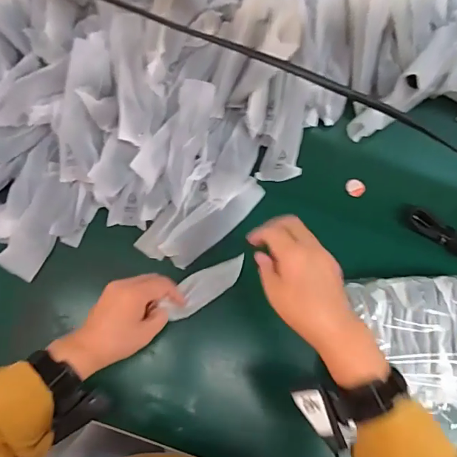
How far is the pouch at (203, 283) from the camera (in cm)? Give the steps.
Endpoints: (166, 311), (244, 258)
True size ≈ 11.3 cm
Size in pixels = √((244 - 166)² + (311 - 258)²) = 94 px
Focal length ≈ 430 px
Distance = focal length · true size / size in pixels = 430 · 11.3 / 94 = 51.7 cm
